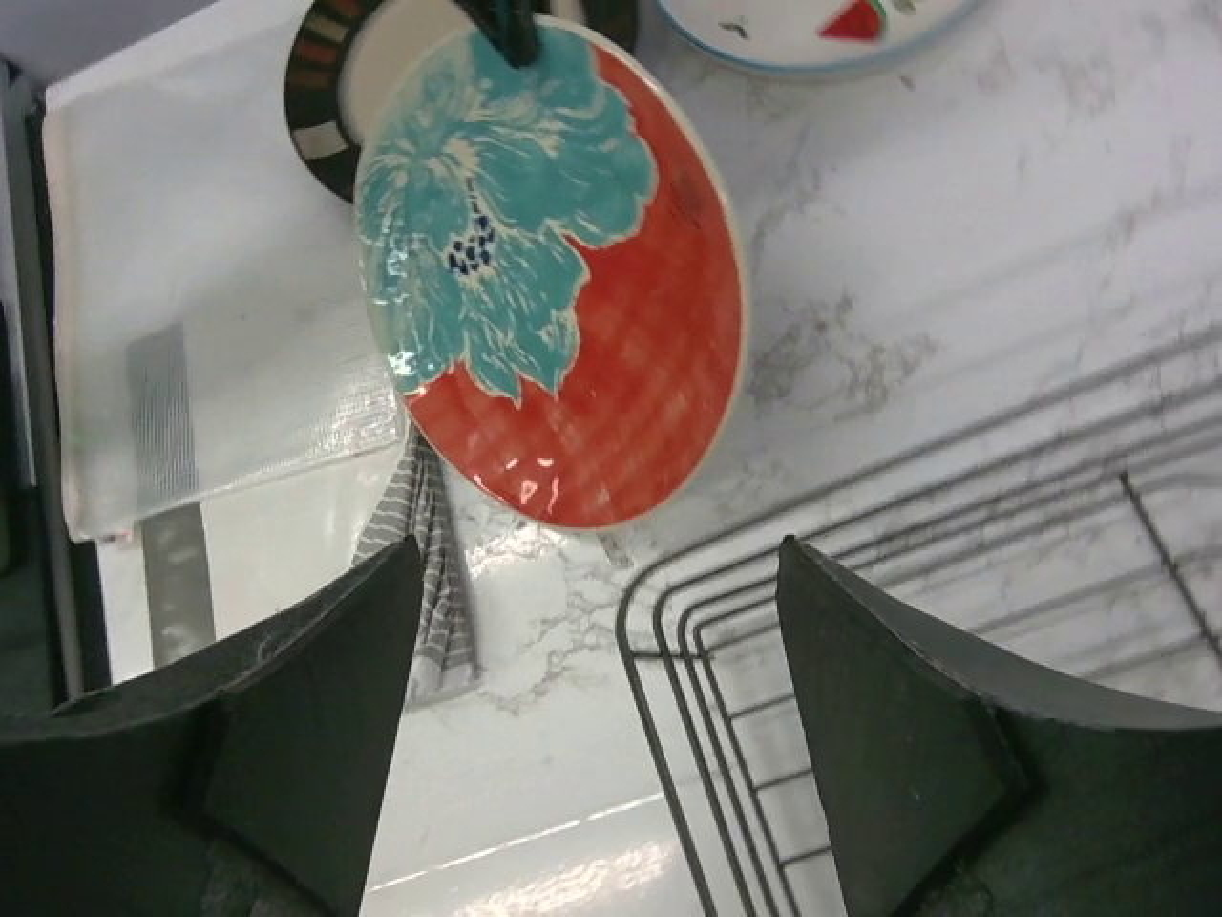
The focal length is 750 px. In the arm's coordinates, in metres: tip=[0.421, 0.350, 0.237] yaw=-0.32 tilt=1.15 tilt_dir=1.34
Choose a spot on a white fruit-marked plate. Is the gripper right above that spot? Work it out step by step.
White fruit-marked plate: at (774, 37)
Spot straight below the gripper: (687, 625)
Error right in the picture: about 0.061 m
Error up in the picture: about 0.318 m
Picture right, in the arm's axes = (cos(yaw), sin(yaw)) = (cos(-0.32), sin(-0.32)) = (0.949, -0.315)
Picture up, in the arm's axes = (-sin(yaw), cos(yaw)) = (0.315, 0.949)
Move = error right * picture right + error up * picture up = 0.061 * (0.949, -0.315) + 0.318 * (0.315, 0.949) = (0.158, 0.283) m
Goal = tip + move = (0.421, 0.350) + (0.158, 0.283) = (0.579, 0.633) m
Length of the move = sqrt(0.158^2 + 0.283^2) = 0.324 m
Lined up (within 0.02 m)? 0.324 >= 0.02, so no
